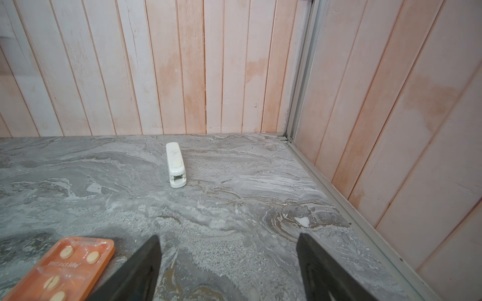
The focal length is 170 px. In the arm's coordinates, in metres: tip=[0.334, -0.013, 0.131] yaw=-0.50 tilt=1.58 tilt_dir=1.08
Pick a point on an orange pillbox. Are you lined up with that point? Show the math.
Orange pillbox: at (65, 266)
Going straight down, the gripper lands: below the picture
Offset right in the picture ~ -0.179 m
Offset up in the picture ~ 0.046 m
Picture right, in the arm's axes = (cos(yaw), sin(yaw)) = (cos(-0.50), sin(-0.50)) = (0.878, -0.479)
Picture up, in the arm's axes = (-sin(yaw), cos(yaw)) = (0.479, 0.878)
Move = offset right * picture right + offset up * picture up = -0.179 * (0.878, -0.479) + 0.046 * (0.479, 0.878) = (-0.135, 0.126) m
Goal = tip + move = (0.334, -0.013) + (-0.135, 0.126) = (0.199, 0.113) m
Distance to move = sqrt((-0.135)**2 + 0.126**2) = 0.185 m
Lined up (within 0.02 m)? 0.185 >= 0.02, so no
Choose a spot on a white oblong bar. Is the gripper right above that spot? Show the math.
White oblong bar: at (176, 164)
Going straight down, the gripper lands: below the picture
Offset right in the picture ~ -0.106 m
Offset up in the picture ~ 0.208 m
Picture right, in the arm's axes = (cos(yaw), sin(yaw)) = (cos(-0.50), sin(-0.50)) = (0.878, -0.479)
Picture up, in the arm's axes = (-sin(yaw), cos(yaw)) = (0.479, 0.878)
Move = offset right * picture right + offset up * picture up = -0.106 * (0.878, -0.479) + 0.208 * (0.479, 0.878) = (0.007, 0.233) m
Goal = tip + move = (0.334, -0.013) + (0.007, 0.233) = (0.341, 0.220) m
Distance to move = sqrt(0.007**2 + 0.233**2) = 0.233 m
Lined up (within 0.02 m)? 0.233 >= 0.02, so no
